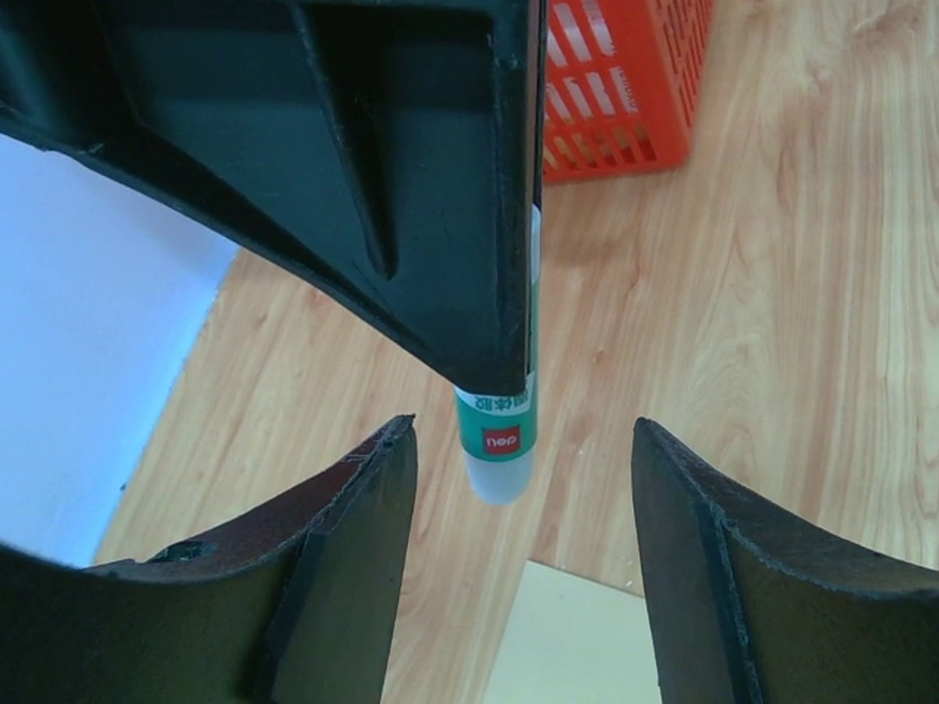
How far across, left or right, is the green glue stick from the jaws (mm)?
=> 5 to the left
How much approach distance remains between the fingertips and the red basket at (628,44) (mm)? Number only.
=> 267
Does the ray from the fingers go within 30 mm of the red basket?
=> nope
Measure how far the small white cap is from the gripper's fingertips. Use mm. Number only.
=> 13
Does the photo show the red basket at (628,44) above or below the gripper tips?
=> above
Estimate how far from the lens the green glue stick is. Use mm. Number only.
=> 134
